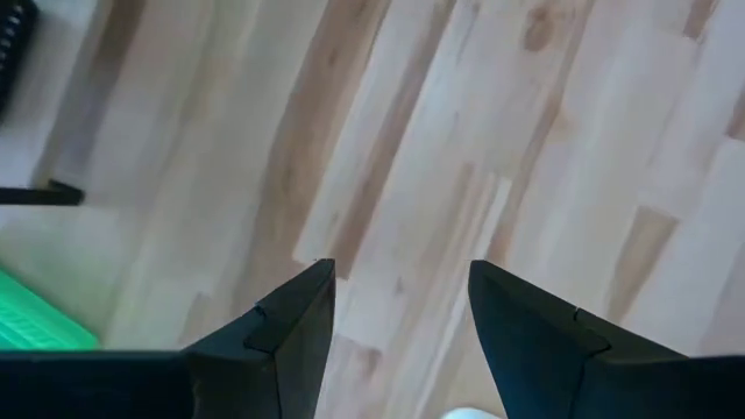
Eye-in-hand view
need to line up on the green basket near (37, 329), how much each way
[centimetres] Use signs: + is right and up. (-22.7, -9.7)
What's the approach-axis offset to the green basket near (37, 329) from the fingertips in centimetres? 10.2
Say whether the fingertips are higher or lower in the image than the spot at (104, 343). higher
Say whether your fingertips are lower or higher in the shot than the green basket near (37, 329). higher
